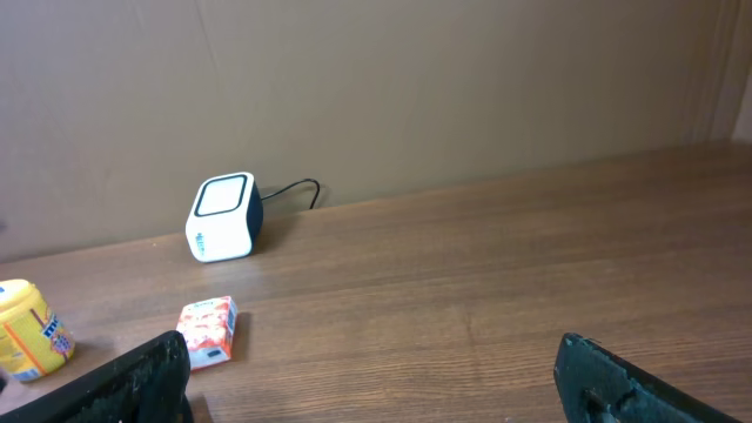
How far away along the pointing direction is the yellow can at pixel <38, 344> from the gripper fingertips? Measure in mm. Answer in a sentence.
The axial distance from the jaws to the yellow can at pixel <38, 344> is 214 mm.
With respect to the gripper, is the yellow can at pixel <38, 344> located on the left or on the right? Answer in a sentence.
The lateral correction needed for the yellow can at pixel <38, 344> is to the left.
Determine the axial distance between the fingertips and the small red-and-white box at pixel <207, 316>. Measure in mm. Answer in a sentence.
Along the gripper's pointing direction, the small red-and-white box at pixel <207, 316> lies ahead of the fingertips by 228 mm.
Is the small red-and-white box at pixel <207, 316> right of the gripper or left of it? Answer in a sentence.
Relative to the end effector, the small red-and-white box at pixel <207, 316> falls on the left.
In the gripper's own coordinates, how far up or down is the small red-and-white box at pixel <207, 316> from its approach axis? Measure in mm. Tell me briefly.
Shift 183 mm down.
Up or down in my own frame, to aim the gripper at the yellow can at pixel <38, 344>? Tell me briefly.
It's down.
